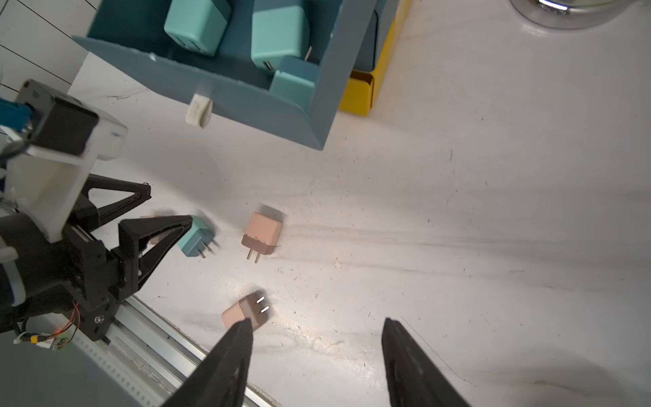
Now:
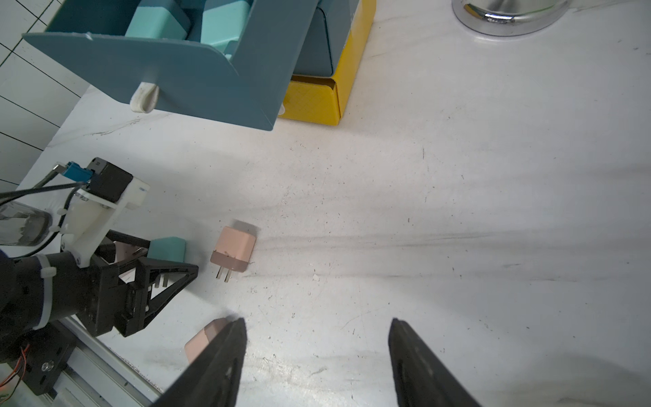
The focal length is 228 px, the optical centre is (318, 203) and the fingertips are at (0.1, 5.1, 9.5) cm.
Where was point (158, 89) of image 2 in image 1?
[212, 103]
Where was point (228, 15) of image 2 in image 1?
[282, 23]
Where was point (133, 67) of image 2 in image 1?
[190, 84]
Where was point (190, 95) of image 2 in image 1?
[247, 112]
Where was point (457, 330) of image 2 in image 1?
[459, 321]
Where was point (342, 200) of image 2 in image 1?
[366, 195]
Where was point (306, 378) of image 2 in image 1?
[326, 347]
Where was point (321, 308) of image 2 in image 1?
[341, 292]
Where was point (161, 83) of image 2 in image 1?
[215, 98]
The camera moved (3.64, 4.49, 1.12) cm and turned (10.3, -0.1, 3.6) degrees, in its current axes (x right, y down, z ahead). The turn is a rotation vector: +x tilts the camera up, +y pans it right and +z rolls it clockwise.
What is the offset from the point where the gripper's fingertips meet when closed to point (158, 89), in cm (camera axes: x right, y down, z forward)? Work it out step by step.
Same point in image 1: (212, 103)
Lens distortion: small
Without the rotation = (212, 103) rotated by (-10.3, 0.1, -3.6) degrees = (214, 155)
Disparity in y = 155 − 89 = 66 px
Pixels from centre = 155 − 203 = -48 px
Depth = (focal length × move down − pixels from centre × move ahead) / disparity = (228 × 4.49 − (-48) × 1.12) / 66 = (1023.72 − (-53.76)) / 66 = 1077.48 / 66 = 16.3 cm
Right of the camera ≈ -11.4 cm
Down from the camera ≈ -7.5 cm
Offset = (right, down, depth) − fingertips = (-11.4, -7.5, 16.3) − (0.1, 5.1, 9.5) = (-11.5, -12.6, 6.8) cm
Between the fingers? no
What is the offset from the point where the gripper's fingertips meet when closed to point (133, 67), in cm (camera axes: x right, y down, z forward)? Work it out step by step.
Same point in image 1: (190, 84)
Lens distortion: small
Without the rotation = (190, 84) rotated by (-10.3, 0.1, -3.6) degrees = (194, 140)
Disparity in y = 140 − 67 = 73 px
Pixels from centre = 140 − 203 = -63 px
Depth = (focal length × move down − pixels from centre × move ahead) / disparity = (228 × 4.49 − (-63) × 1.12) / 73 = (1023.72 − (-70.56)) / 73 = 1094.28 / 73 = 15.0 cm
Right of the camera ≈ -12.2 cm
Down from the camera ≈ -8.4 cm
Offset = (right, down, depth) − fingertips = (-12.2, -8.4, 15.0) − (0.1, 5.1, 9.5) = (-12.3, -13.5, 5.5) cm
Between the fingers? no
